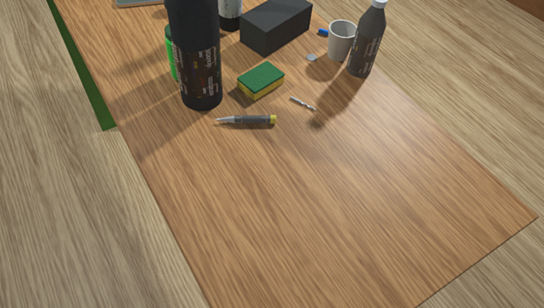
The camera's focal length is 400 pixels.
does the box at (274, 24) sit further than 200 centimetres away from the lens
Yes or no?
no

How far is the cup at (339, 43) from where the picture was taken?
90.4 centimetres

Pick the nearer of pixel (105, 6) and the marker at (250, 119).
the marker at (250, 119)

distance from camera to the sponge at (260, 80)?
86.0 centimetres

How much farther from the camera is pixel (539, 138) than pixel (217, 10)?
129.0 centimetres

